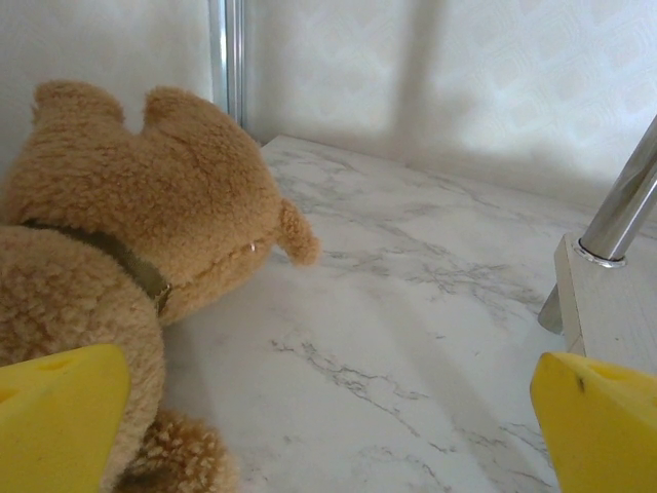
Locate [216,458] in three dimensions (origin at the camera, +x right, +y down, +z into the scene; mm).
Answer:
(-44, 85, 159)

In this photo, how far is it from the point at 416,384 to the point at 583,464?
0.165m

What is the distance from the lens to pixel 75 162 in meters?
0.186

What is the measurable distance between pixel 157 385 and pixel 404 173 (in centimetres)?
38.0

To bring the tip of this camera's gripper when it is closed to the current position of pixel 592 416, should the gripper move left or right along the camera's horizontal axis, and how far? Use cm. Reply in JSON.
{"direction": "right", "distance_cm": 4.8}

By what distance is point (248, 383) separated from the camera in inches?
8.86

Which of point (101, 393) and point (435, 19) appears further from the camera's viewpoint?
point (435, 19)

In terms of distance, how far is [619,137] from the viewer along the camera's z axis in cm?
41.2

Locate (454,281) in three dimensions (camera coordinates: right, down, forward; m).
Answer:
(0.101, 0.030, 0.319)

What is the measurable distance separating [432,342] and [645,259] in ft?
0.473

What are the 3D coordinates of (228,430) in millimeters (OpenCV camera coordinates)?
(-50, 94, 201)

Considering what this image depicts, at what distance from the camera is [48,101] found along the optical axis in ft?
0.730

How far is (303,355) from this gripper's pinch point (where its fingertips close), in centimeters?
15.5

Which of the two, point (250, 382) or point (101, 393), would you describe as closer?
point (101, 393)

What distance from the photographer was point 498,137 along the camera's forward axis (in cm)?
45.1

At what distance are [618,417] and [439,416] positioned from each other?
167mm

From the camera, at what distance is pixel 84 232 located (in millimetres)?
174

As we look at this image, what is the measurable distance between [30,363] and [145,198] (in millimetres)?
123

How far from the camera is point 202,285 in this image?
0.219 m

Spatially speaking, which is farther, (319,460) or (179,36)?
(179,36)

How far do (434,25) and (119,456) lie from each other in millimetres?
448

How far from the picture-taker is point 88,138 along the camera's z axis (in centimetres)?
20.0

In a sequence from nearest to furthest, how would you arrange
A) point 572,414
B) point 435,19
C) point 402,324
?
point 572,414
point 402,324
point 435,19

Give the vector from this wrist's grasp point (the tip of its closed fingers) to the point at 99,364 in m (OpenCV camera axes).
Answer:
(-0.048, -0.005, -0.012)

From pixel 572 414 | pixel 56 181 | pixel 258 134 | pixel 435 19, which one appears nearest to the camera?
pixel 572 414

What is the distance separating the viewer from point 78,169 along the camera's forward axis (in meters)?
0.185

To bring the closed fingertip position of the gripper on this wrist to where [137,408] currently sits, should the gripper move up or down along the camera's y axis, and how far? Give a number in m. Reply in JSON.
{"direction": "down", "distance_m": 0.033}
